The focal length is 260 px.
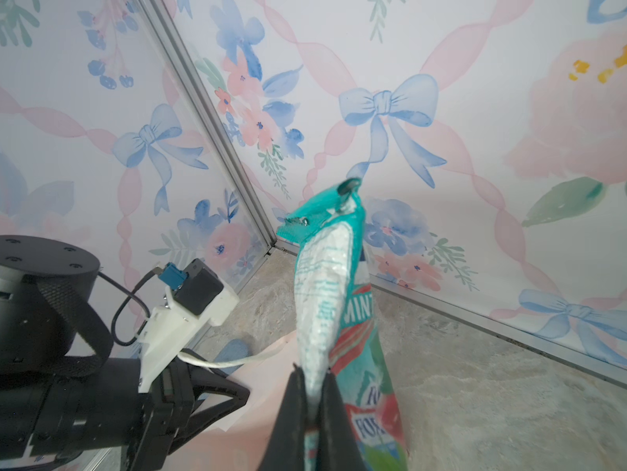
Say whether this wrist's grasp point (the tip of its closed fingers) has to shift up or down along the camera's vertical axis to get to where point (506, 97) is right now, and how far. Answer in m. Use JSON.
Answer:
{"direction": "up", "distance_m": 0.191}

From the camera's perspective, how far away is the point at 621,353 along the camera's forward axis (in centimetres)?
40.3

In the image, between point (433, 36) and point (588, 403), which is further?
point (588, 403)

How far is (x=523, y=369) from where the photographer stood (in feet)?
1.41

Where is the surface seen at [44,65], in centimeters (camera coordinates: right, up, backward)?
(-39.8, 23.7, -39.2)

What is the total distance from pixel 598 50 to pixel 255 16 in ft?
1.33

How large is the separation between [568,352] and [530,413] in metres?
0.12

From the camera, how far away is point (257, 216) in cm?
76.5

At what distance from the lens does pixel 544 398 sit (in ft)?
1.31

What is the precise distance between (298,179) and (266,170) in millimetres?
99

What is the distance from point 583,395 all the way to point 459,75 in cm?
46.6

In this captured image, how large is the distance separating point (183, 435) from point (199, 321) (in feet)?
0.32

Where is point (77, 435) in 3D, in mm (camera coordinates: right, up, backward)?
(-159, -126, -177)

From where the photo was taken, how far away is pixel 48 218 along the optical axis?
1.406ft

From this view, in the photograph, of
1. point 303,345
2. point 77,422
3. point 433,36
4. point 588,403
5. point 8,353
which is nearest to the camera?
point 303,345

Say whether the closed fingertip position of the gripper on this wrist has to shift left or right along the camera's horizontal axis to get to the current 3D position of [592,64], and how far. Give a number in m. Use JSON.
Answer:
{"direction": "right", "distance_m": 0.254}

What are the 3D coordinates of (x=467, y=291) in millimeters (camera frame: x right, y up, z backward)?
(295, -101, -505)

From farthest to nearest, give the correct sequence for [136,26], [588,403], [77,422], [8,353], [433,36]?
[136,26] > [588,403] > [433,36] > [77,422] > [8,353]

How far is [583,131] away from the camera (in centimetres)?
27.1

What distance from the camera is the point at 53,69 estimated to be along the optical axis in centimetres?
40.1

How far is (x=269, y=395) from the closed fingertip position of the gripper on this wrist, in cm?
25.0

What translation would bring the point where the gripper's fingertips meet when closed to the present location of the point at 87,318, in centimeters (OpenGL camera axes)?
(-14.7, 0.0, -7.9)

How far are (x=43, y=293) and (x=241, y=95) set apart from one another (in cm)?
46.4

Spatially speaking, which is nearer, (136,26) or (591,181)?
(591,181)

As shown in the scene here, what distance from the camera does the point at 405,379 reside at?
0.47 metres

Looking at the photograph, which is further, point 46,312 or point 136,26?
point 136,26

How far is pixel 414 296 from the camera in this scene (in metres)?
0.58
